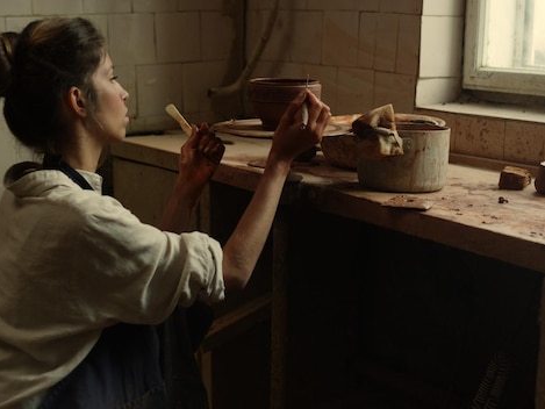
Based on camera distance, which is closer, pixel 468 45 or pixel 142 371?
pixel 142 371

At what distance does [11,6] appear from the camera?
285cm

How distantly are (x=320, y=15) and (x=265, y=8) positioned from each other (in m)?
0.32

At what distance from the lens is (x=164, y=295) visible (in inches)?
62.8

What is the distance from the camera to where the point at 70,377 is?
1.63m

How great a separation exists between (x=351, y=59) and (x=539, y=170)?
1030 millimetres

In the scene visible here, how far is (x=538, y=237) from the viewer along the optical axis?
1.67m

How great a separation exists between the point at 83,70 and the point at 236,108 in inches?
71.6

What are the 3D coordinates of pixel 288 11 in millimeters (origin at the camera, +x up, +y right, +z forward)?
(742, 62, 3214)

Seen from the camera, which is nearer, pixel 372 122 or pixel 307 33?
pixel 372 122

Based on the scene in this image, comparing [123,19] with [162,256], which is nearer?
[162,256]

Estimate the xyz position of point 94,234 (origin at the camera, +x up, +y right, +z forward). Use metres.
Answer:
(-0.05, -0.33, 1.54)

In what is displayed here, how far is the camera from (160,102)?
3285mm

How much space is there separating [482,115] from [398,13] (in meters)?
0.46

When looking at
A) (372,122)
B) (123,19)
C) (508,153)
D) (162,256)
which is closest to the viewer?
(162,256)

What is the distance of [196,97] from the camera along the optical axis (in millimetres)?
3389

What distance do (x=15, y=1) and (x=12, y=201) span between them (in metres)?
1.39

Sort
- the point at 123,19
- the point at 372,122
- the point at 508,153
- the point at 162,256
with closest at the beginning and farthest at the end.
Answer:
the point at 162,256
the point at 372,122
the point at 508,153
the point at 123,19

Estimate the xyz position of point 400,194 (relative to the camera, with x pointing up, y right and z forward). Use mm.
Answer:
(24, 310, 2043)

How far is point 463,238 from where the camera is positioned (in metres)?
1.78

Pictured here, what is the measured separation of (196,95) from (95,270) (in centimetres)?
192

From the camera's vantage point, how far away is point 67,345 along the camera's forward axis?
1.62 m

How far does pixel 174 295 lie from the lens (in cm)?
159
